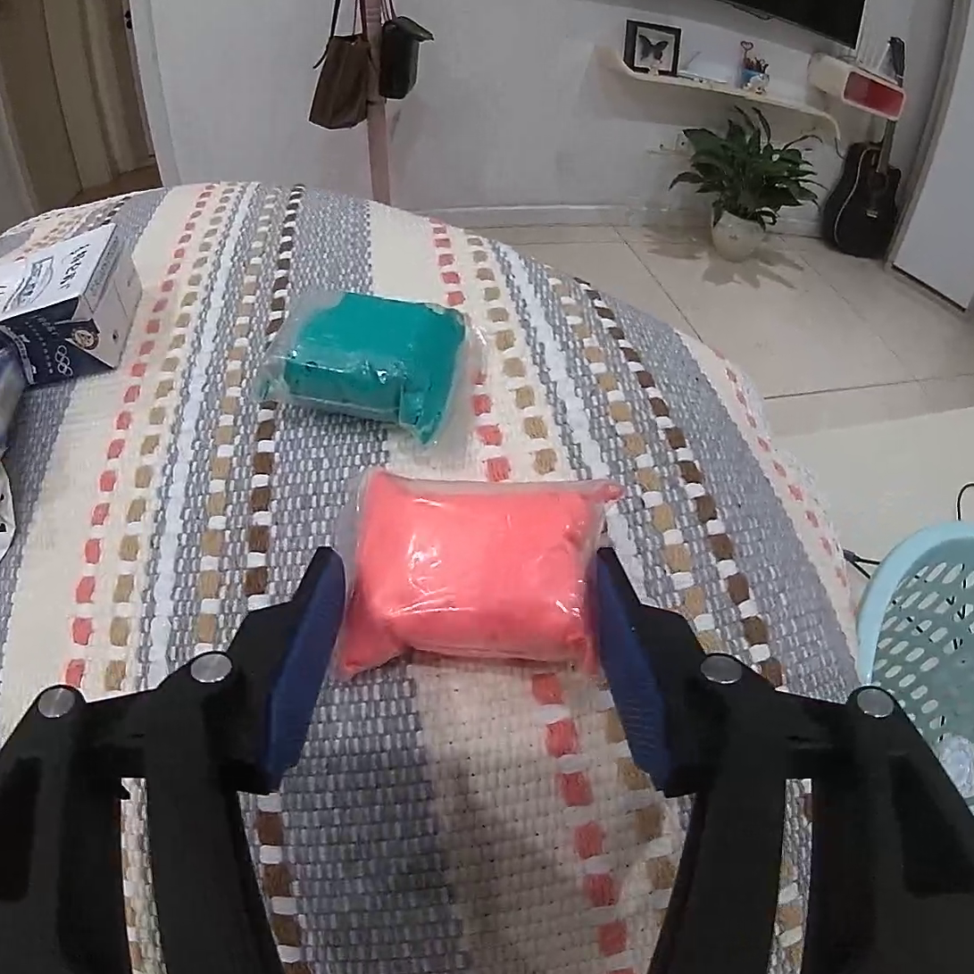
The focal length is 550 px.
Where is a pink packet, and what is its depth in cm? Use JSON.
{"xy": [470, 574], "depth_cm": 11.0}
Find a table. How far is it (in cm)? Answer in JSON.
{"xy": [435, 833], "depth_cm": 9.2}
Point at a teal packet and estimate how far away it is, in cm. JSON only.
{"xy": [372, 364], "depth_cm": 15.0}
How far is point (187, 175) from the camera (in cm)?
144.1
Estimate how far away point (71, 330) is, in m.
0.16
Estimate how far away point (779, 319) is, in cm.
149.7
